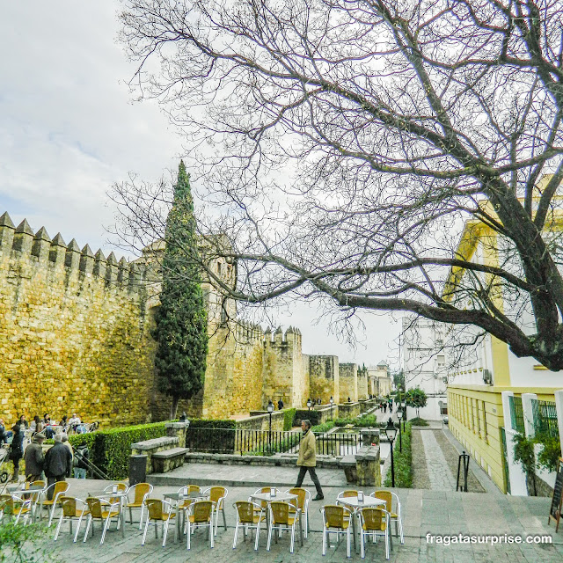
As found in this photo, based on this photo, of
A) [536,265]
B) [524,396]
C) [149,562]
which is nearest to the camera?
[149,562]

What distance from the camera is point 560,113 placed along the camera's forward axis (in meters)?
5.45

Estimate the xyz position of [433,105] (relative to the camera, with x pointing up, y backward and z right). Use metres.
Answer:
(2.49, -6.25, 2.14)

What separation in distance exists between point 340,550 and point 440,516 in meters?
2.07

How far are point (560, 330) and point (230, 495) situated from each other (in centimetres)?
649

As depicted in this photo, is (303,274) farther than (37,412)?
No

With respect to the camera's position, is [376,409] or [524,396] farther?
[376,409]

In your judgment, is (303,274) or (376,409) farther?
(376,409)

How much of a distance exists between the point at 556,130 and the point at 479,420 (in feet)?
43.5

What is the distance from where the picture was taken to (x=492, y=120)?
6312 mm

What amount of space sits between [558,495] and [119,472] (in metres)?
10.8

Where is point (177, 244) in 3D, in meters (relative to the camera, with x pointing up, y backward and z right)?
(0.62, -7.32, -1.72)

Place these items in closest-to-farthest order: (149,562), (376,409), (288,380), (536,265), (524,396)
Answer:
1. (149,562)
2. (536,265)
3. (524,396)
4. (288,380)
5. (376,409)

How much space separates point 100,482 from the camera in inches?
386

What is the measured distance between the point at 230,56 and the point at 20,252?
11.4 meters

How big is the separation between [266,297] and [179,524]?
11.3ft

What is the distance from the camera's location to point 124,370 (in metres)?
19.3

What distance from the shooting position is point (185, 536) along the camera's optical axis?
6383mm

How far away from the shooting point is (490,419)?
547 inches

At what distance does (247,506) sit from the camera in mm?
5957

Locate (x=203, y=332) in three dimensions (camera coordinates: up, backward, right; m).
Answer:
(-2.25, -19.36, -3.40)

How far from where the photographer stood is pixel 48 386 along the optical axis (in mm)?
15188

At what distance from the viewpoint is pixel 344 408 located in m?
31.5
